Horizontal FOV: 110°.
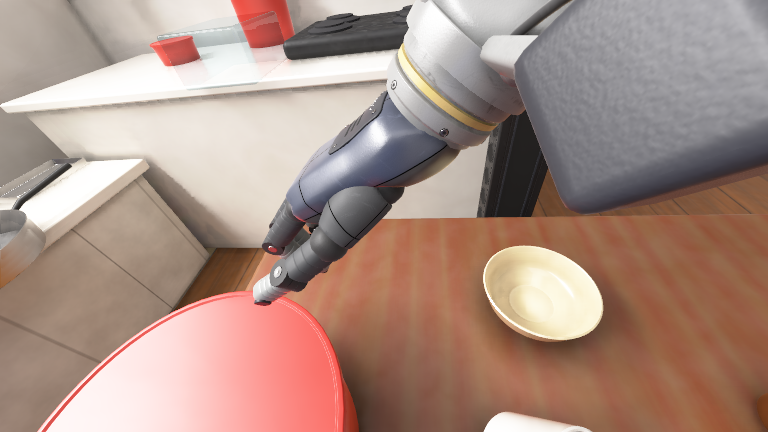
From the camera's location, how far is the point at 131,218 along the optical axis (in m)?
1.191

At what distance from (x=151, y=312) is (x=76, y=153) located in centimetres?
81.3

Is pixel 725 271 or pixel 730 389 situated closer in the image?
pixel 730 389

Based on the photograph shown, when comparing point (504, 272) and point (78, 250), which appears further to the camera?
point (78, 250)

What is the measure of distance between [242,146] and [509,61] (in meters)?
1.274

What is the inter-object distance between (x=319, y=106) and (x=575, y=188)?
1.073 m

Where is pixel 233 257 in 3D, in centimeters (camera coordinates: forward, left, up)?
(160.8, 88.4, -24.4)

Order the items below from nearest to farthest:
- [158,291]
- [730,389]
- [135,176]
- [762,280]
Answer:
[730,389] → [762,280] → [135,176] → [158,291]

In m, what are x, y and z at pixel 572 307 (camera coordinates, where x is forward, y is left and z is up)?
(0.370, -0.255, -0.124)

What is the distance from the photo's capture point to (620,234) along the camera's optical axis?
1.534 ft

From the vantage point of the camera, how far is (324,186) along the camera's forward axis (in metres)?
0.147

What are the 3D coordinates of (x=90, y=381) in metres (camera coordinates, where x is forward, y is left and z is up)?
(0.258, 0.277, -0.156)

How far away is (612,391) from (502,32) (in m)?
0.407

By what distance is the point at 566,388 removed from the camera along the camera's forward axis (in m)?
0.318

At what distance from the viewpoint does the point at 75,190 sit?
1.070 metres

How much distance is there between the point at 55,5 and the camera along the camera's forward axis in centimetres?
153.5

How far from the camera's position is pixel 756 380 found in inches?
11.95

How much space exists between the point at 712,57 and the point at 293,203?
15.9cm

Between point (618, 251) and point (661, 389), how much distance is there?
0.205 meters

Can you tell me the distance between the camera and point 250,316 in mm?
289

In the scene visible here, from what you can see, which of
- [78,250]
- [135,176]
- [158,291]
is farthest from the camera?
[158,291]

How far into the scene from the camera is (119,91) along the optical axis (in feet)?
3.404

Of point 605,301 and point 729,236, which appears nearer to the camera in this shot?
point 605,301
